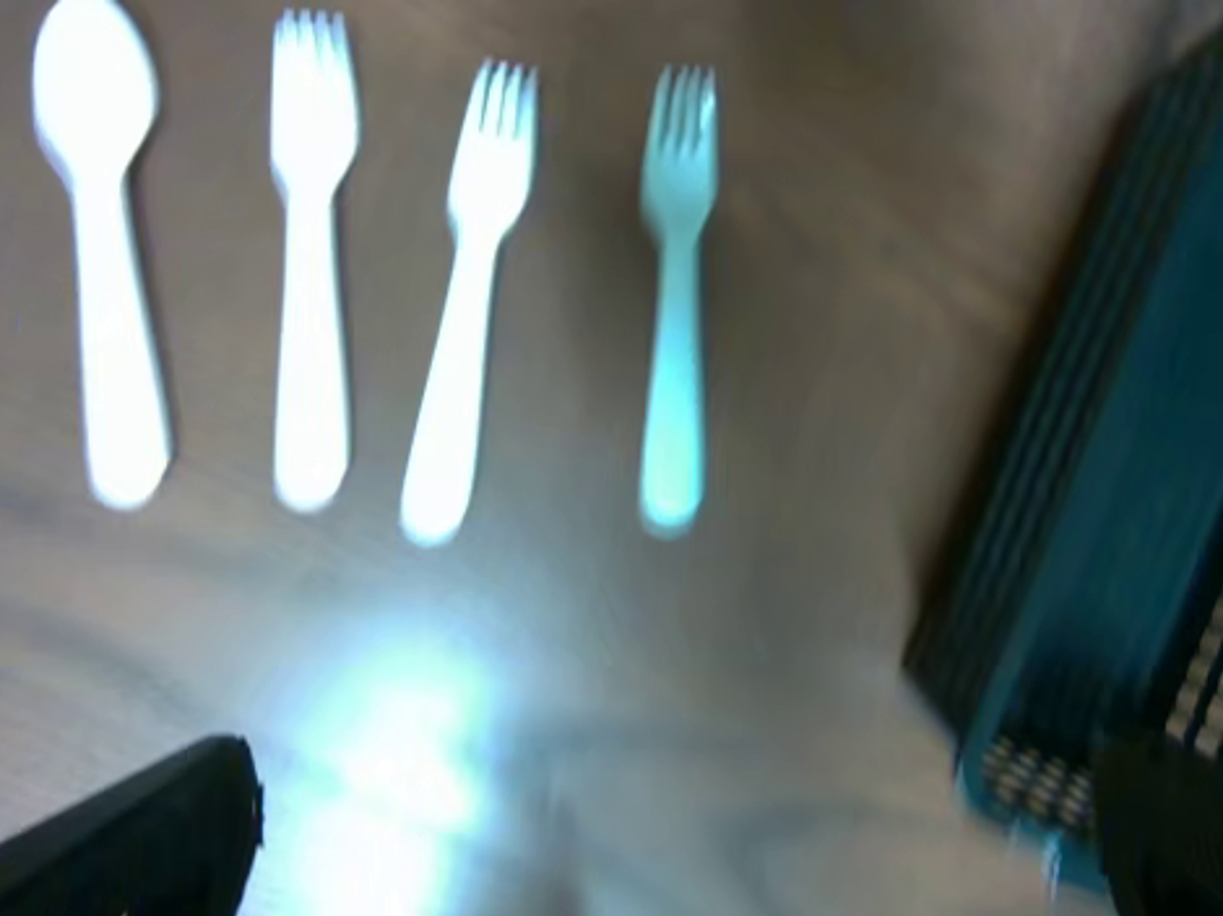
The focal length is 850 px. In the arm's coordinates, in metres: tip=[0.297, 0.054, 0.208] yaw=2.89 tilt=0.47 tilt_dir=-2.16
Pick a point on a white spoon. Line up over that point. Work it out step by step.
White spoon: at (94, 74)
Going straight down, the gripper lands at: (591, 551)
Gap right in the picture ≈ -0.166 m
Gap up in the picture ≈ 0.161 m
Picture right, in the arm's axes = (cos(yaw), sin(yaw)) = (cos(2.89), sin(2.89)) = (-0.969, 0.249)
Picture up, in the arm's axes = (-sin(yaw), cos(yaw)) = (-0.249, -0.969)
Move = gap right · picture right + gap up · picture up = -0.166 · (-0.969, 0.249) + 0.161 · (-0.249, -0.969) = (0.121, -0.197) m
Target = tip + move = (0.297, 0.054) + (0.121, -0.197) = (0.418, -0.143) m
Length of the move = √(0.121² + (-0.197)²) = 0.231 m
Lined up before the move (within 0.02 m)? 0.231 ≥ 0.02, so no
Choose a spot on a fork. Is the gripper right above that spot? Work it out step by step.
Fork: at (498, 128)
Going straight down, the gripper lands at: (591, 551)
Gap right in the picture ≈ -0.035 m
Gap up in the picture ≈ 0.152 m
Picture right, in the arm's axes = (cos(yaw), sin(yaw)) = (cos(2.89), sin(2.89)) = (-0.969, 0.249)
Picture up, in the arm's axes = (-sin(yaw), cos(yaw)) = (-0.249, -0.969)
Move = gap right · picture right + gap up · picture up = -0.035 · (-0.969, 0.249) + 0.152 · (-0.249, -0.969) = (-0.004, -0.156) m
Target = tip + move = (0.297, 0.054) + (-0.004, -0.156) = (0.293, -0.102) m
Length of the move = √((-0.004)² + (-0.156)²) = 0.156 m
Lined up (within 0.02 m)? 0.156 ≥ 0.02, so no
